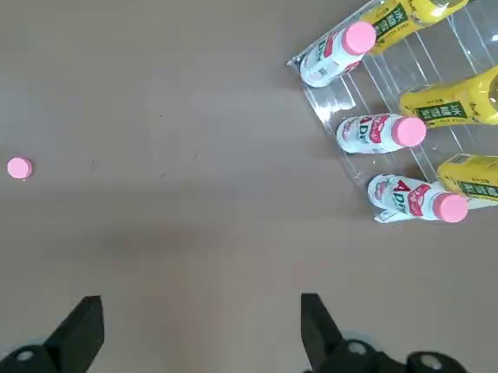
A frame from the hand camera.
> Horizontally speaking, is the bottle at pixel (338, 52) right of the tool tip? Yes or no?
Yes
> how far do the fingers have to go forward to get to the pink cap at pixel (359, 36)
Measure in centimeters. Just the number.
29.2
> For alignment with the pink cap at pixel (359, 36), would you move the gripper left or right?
right
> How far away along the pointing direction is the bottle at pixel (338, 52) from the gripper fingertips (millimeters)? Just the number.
320
